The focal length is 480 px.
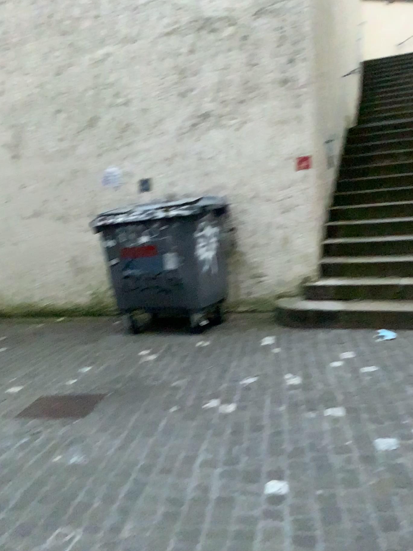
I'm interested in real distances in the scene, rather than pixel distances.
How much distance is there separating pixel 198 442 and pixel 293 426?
540 millimetres

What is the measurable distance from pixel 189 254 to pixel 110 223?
3.20ft

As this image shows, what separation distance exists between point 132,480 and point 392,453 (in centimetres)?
128

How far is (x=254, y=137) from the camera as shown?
4.89 meters

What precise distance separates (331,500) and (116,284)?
3.36m

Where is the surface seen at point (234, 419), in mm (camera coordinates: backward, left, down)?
(-2834, -164, 850)

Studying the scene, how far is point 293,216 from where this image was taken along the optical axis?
4825mm

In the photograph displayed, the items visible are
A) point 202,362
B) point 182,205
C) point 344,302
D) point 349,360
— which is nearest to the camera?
point 349,360

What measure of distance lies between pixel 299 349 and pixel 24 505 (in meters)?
2.33

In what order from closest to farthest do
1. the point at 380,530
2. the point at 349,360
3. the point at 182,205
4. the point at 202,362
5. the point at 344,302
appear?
the point at 380,530, the point at 349,360, the point at 202,362, the point at 344,302, the point at 182,205

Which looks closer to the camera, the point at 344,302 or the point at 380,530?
the point at 380,530

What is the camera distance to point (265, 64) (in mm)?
4792

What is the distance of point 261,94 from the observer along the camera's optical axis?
4.84 m

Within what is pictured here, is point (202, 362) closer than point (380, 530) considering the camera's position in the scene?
No

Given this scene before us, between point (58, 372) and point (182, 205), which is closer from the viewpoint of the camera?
point (58, 372)

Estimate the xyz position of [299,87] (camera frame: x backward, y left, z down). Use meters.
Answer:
(-4.67, -0.92, -1.84)

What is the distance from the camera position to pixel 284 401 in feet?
9.84

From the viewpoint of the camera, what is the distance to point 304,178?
4747mm

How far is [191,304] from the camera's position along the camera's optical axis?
15.1ft

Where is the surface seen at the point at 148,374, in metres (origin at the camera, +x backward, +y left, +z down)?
(-3.70, 0.45, 0.77)

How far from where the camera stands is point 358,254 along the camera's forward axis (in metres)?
4.95

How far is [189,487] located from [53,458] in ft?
2.79

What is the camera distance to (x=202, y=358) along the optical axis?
3914 mm
